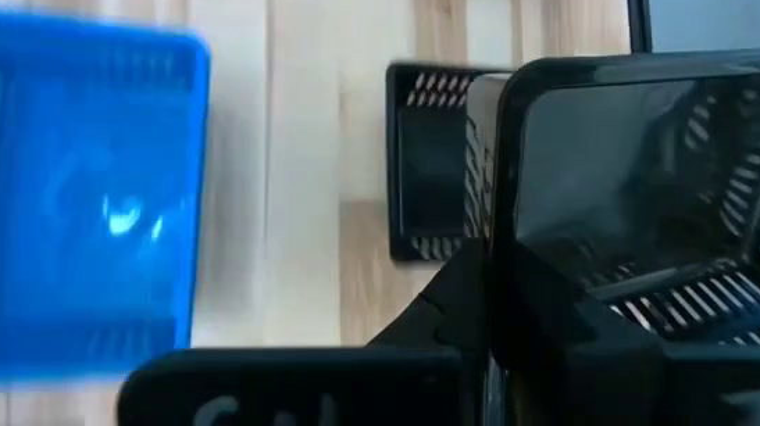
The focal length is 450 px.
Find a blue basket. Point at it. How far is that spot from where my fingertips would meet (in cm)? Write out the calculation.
Where the fingertips would meet: pixel (486, 259), depth ≈ 11.0 cm
Blue basket: pixel (102, 85), depth ≈ 24.1 cm
Ahead = object depth − fingertip depth = 24.1 − 11.0 = 13.1 cm
Right of the fingertips ≈ -19.6 cm
Down from the fingertips ≈ -7.1 cm
Total distance = √(ahead² + right² + down²) = √(13.1² + (-19.6)² + (-7.1)²) = 24.6 cm
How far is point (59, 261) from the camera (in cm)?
23.5
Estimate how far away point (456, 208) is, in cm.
30.2
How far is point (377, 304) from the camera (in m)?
0.29
